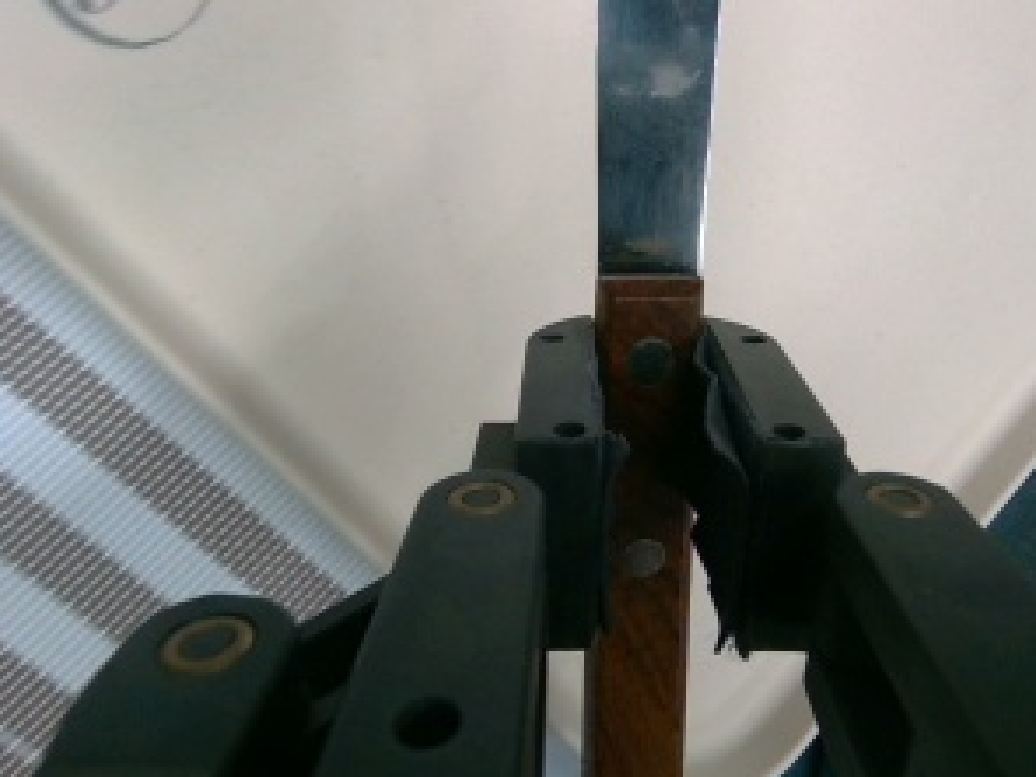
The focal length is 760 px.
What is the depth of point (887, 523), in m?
0.073
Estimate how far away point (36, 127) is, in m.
0.129
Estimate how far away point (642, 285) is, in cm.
9.6
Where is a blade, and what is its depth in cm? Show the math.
Position in the image: (656, 50)
Edge pixels: (600, 138), (705, 138)
Apparent size = 705 - 600 = 105 px
True size ≈ 1.3 cm
Distance = focal length * true size / apparent size = 760 * 1.3 / 105 = 9.4 cm
